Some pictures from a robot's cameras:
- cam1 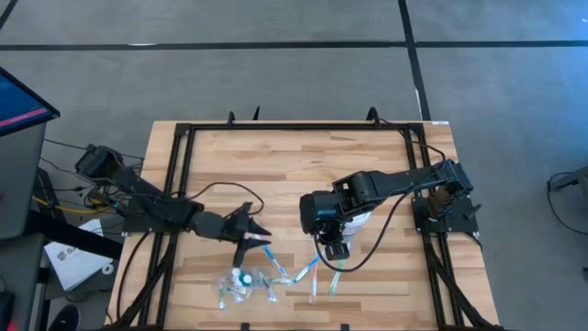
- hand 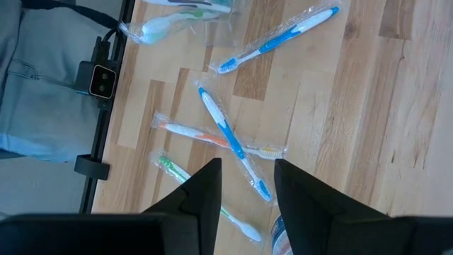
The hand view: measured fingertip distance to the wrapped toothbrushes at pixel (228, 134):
21.3 centimeters.
